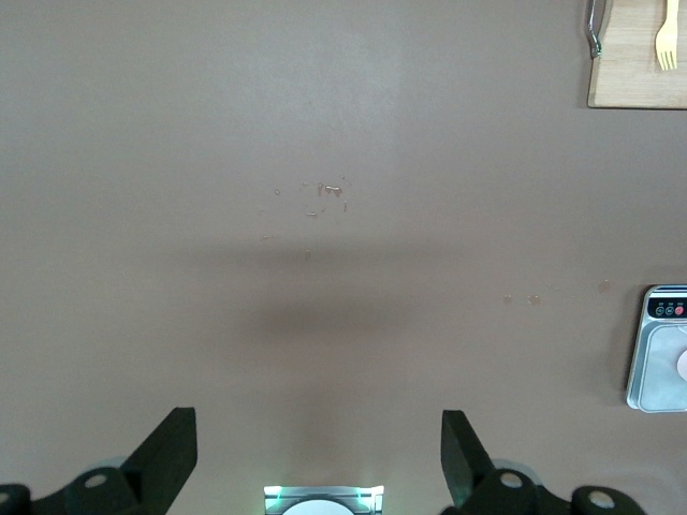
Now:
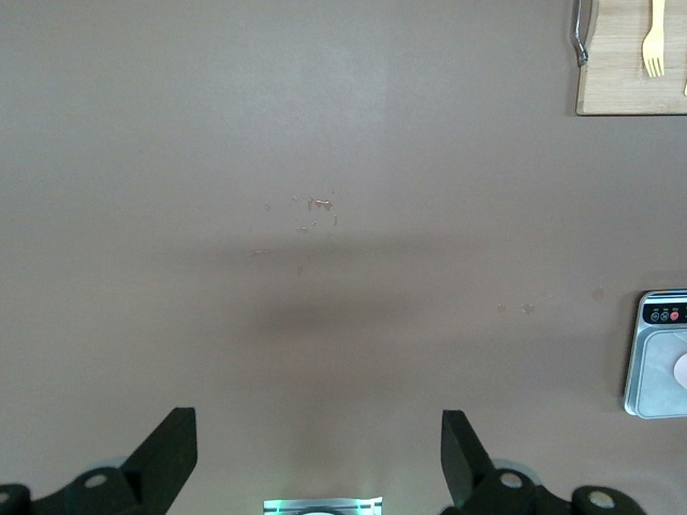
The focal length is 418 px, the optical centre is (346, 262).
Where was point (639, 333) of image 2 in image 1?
[643, 327]
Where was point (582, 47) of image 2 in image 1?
[595, 39]
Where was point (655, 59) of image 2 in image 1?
[668, 52]
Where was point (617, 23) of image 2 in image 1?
[631, 15]
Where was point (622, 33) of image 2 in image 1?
[635, 26]
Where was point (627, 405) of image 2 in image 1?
[629, 398]
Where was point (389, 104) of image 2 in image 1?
[401, 91]
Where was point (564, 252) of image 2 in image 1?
[571, 244]
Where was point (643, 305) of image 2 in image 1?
[648, 299]
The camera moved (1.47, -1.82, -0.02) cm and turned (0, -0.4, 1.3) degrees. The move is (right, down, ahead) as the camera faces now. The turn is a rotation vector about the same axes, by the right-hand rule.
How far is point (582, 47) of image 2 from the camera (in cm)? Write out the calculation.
Match in image 1: (595, 39)
Lens distortion: small
With the camera's turn undone = (595, 39) rotated by (0, 0.4, -1.3) degrees = (594, 32)
Parallax in y = 32 - 47 = -15 px
Pixels from centre = 32 - 262 = -230 px
Depth = (focal length * move down - pixels from centre * move ahead) / parallax = (418 * (-1.82) - (-230) * (-0.02)) / (-15) = (-760.76 - 4.6) / (-15) = -765.36 / (-15) = 51.0 cm
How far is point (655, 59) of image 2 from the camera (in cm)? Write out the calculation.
Match in image 1: (668, 52)
Lens distortion: small
With the camera's turn undone = (668, 52) rotated by (0, 0.4, -1.3) degrees = (668, 44)
Parallax in y = 44 - 59 = -15 px
Pixels from centre = 44 - 262 = -218 px
Depth = (focal length * move down - pixels from centre * move ahead) / parallax = (418 * (-1.82) - (-218) * (-0.02)) / (-15) = (-760.76 - 4.36) / (-15) = -765.12 / (-15) = 51.0 cm
